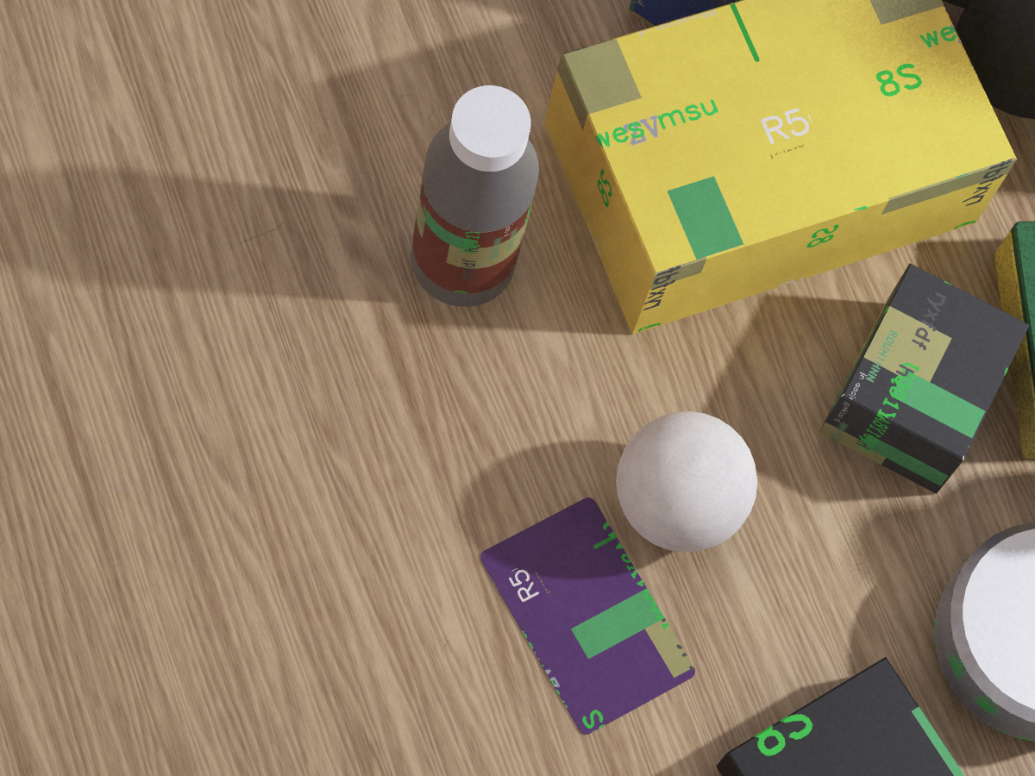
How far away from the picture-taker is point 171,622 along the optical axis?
1069mm

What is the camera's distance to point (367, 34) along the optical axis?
1.168 metres

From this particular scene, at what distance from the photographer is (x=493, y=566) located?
1.089 metres

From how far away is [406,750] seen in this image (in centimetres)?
106.1

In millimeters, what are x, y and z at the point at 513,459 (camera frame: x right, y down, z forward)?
(-2, 29, 1107)

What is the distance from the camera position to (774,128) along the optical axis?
109.7cm

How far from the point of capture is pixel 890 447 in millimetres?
1101

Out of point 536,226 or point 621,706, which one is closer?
point 621,706

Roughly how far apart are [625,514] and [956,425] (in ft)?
0.454

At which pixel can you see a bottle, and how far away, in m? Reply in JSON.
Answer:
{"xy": [475, 198], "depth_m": 1.034}

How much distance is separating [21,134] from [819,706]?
411 millimetres

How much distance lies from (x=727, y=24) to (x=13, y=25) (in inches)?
12.06

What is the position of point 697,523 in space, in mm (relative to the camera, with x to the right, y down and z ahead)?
(71, 54, 1057)

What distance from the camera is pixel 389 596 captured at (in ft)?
3.548

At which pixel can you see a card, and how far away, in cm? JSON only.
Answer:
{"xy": [587, 615], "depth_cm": 108.6}

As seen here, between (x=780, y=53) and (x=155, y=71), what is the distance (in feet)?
0.877

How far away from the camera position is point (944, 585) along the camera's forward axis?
43.57 inches

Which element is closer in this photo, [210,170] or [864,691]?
[864,691]
